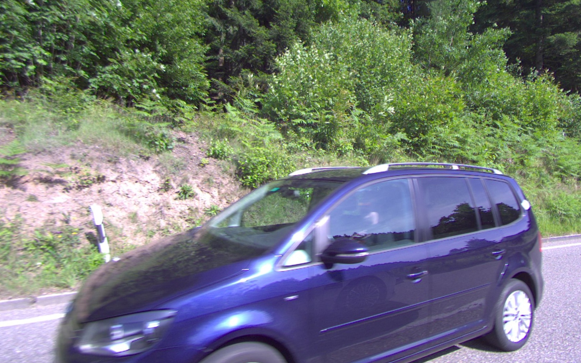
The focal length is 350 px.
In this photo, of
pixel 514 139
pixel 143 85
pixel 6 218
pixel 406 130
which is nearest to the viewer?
pixel 6 218

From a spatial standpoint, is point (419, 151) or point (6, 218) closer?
point (6, 218)

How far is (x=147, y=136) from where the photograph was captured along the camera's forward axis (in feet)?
22.9

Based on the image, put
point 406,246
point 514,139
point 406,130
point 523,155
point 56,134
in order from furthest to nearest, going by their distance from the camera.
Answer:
point 514,139 > point 523,155 > point 406,130 > point 56,134 > point 406,246

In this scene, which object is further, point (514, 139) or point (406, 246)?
point (514, 139)

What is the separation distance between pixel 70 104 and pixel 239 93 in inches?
163

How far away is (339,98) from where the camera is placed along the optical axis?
9893mm

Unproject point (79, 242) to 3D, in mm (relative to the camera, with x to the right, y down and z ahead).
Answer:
(-2998, 838, 5150)

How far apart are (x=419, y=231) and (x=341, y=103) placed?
22.9 feet

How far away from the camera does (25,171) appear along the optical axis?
5.62m

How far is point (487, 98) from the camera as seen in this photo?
17954 millimetres

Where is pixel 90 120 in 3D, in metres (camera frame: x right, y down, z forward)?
(-4.01, -1.18, 7.27)

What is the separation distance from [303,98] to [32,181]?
5.97 m

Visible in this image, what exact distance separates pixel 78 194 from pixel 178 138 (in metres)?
2.55

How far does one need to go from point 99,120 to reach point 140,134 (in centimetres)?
76

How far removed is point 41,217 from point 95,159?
1.39 meters

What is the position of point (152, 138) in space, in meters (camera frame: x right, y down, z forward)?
(-2.67, -0.81, 6.99)

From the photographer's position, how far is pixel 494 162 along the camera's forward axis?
36.5 feet

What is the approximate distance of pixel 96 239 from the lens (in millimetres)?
5286

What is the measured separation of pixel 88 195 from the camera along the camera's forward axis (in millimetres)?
5905

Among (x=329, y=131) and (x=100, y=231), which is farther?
(x=329, y=131)

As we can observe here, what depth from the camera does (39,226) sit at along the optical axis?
5211mm

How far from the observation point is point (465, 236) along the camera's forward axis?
2600mm
